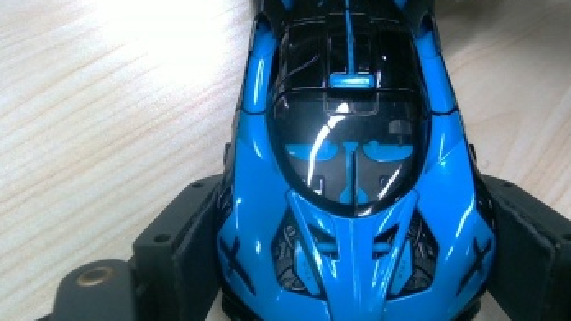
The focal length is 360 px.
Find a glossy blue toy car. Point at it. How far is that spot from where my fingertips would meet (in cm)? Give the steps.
Where the fingertips would meet: at (344, 199), depth ≈ 11.4 cm
Glossy blue toy car: at (355, 223), depth ≈ 7.5 cm
Ahead = object depth - fingertip depth = 7.5 - 11.4 = -3.9 cm
Right of the fingertips ≈ -0.1 cm
Down from the fingertips ≈ 0.3 cm
Total distance = √(ahead² + right² + down²) = √((-3.9)² + (-0.1)² + 0.3²) = 3.9 cm
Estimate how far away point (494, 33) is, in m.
0.153
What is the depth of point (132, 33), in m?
0.153
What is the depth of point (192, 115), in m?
0.130
